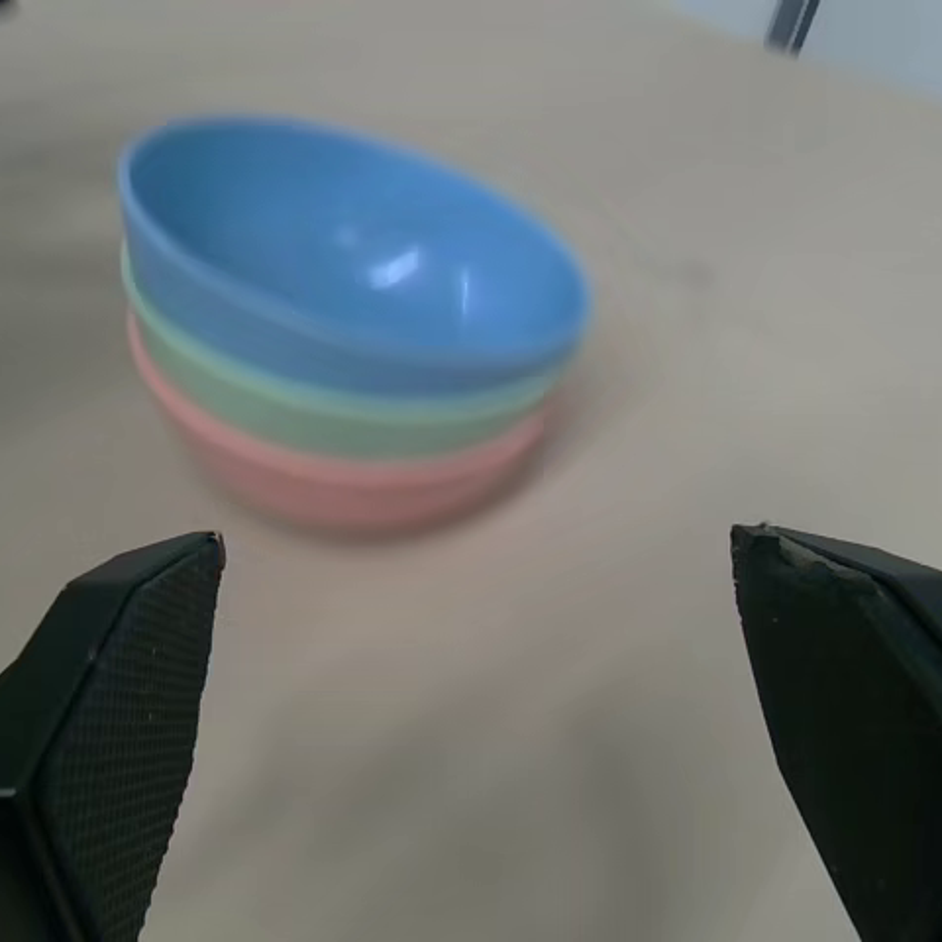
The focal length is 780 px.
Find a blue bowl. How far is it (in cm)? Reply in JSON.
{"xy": [471, 299], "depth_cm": 27.5}
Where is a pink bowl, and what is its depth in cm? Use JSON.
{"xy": [320, 491], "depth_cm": 21.2}
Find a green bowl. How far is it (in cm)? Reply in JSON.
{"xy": [314, 420], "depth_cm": 19.5}
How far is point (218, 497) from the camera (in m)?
0.249
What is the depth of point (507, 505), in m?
0.259
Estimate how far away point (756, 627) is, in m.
0.094
